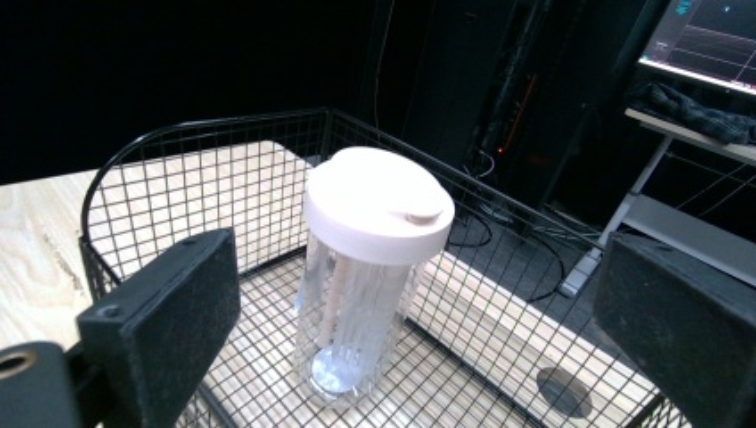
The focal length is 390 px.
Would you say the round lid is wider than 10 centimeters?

No

